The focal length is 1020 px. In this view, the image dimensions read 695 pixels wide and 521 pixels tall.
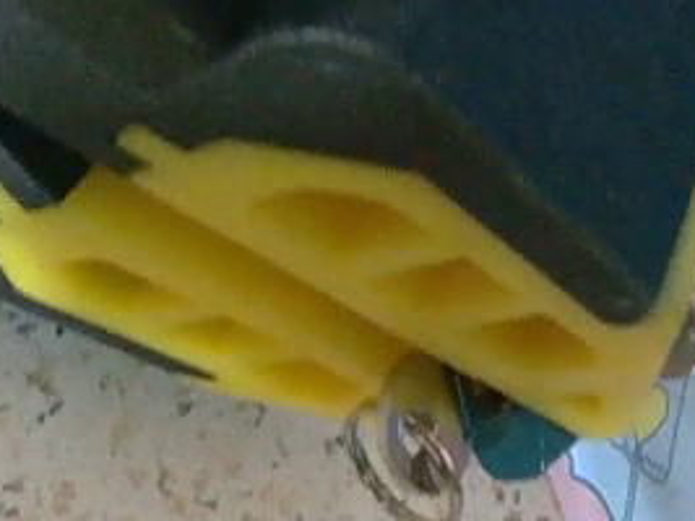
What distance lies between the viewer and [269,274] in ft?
0.284

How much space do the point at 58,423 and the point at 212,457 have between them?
2.1 cm

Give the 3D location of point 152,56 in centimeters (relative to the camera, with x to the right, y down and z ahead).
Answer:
(-1.0, -1.1, 5.4)

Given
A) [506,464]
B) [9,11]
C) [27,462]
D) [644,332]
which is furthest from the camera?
[27,462]

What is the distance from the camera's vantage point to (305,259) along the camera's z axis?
0.074 m

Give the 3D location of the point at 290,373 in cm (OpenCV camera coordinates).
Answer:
(-0.6, 1.1, 10.4)

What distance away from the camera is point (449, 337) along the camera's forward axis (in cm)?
8.5

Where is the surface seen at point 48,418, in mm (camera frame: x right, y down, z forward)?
(-40, 21, 139)

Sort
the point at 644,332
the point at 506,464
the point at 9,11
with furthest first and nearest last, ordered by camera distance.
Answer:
the point at 506,464
the point at 644,332
the point at 9,11

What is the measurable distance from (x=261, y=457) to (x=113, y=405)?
2.2 cm

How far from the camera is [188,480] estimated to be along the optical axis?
0.465ft

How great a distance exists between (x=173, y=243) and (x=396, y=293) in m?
0.018

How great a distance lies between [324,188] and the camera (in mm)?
64

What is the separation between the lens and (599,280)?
0.069m

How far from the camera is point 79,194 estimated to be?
0.251 feet

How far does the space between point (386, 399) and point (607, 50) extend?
42mm

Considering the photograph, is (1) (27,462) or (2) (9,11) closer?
(2) (9,11)

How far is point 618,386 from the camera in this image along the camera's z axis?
3.44 inches

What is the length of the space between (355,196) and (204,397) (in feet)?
0.287

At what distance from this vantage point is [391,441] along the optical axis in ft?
0.311

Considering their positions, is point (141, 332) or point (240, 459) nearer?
point (141, 332)

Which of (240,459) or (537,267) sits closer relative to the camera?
(537,267)

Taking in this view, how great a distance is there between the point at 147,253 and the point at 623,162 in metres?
0.037
